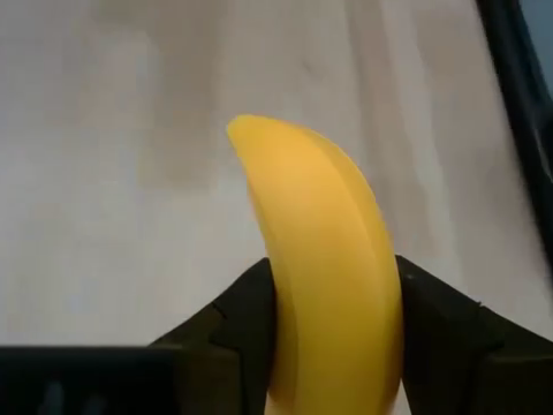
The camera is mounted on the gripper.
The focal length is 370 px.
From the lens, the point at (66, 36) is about 26.2 cm away.
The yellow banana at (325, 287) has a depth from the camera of 7.5 cm.
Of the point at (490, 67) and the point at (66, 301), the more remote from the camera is the point at (490, 67).
